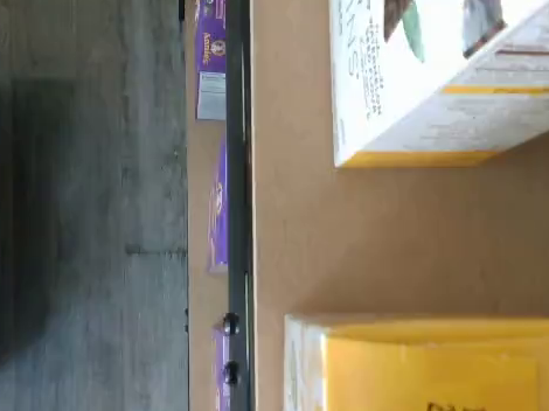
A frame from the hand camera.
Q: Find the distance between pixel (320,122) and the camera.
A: The depth is 10.0 inches.
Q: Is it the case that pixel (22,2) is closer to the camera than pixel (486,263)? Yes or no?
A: No.
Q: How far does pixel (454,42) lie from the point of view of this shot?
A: It's about 5.8 inches away.
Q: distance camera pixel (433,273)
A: Depth: 10.0 inches.
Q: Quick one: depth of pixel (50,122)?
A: 38.3 inches or so.
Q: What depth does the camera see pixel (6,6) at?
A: I'd estimate 39.0 inches.
